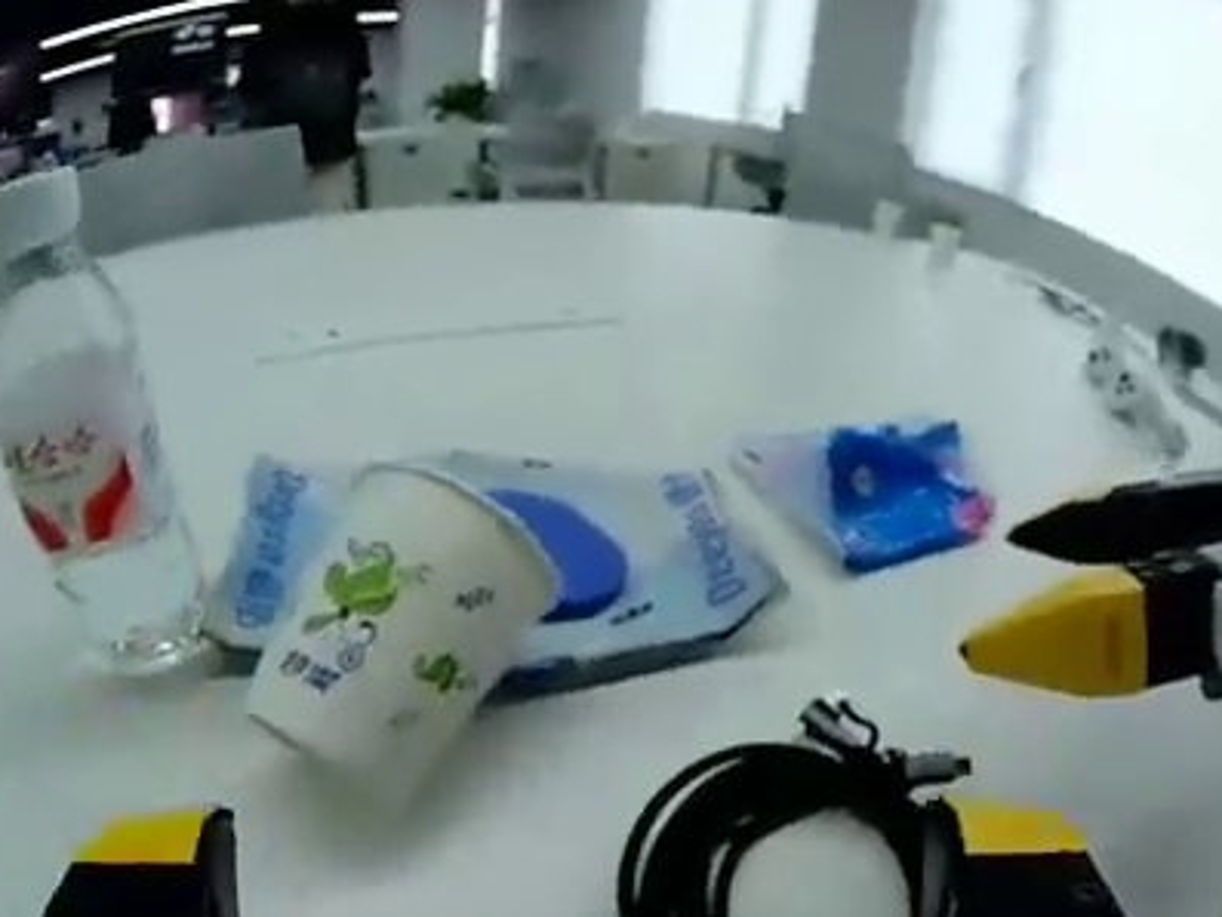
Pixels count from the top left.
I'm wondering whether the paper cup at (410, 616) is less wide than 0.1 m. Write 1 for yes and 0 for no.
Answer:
1
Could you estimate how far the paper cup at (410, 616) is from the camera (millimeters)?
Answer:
About 164 mm
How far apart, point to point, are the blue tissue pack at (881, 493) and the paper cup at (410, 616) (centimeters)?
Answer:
About 26.9 cm
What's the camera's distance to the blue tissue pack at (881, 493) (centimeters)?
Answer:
About 32.4 cm
